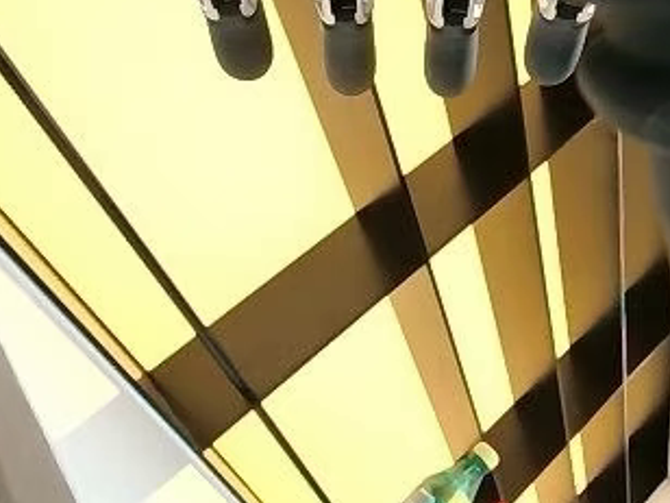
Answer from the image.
<question>Tell me the distance between the spot at 218,501 and the spot at 388,79.
Options: 18.3 in | 29.7 in</question>
<answer>18.3 in</answer>
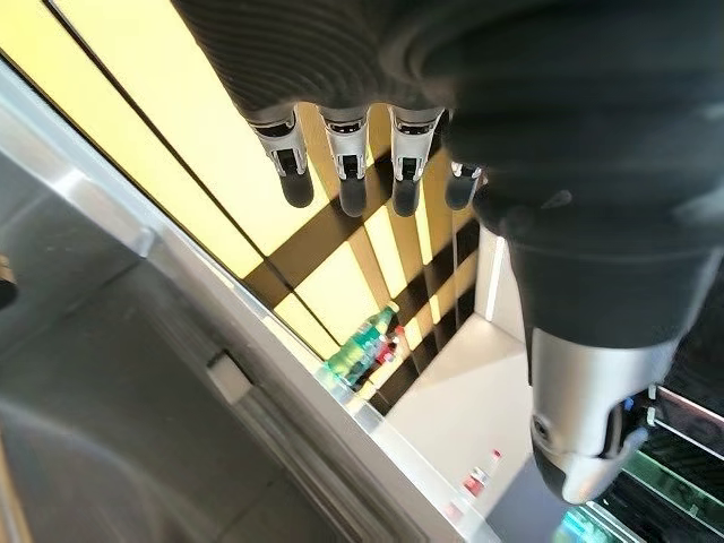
<question>Tell me the distance between the spot at 34,393 and the spot at 567,42.
Options: 12.6 in | 38.8 in | 18.4 in | 26.7 in</question>
<answer>18.4 in</answer>
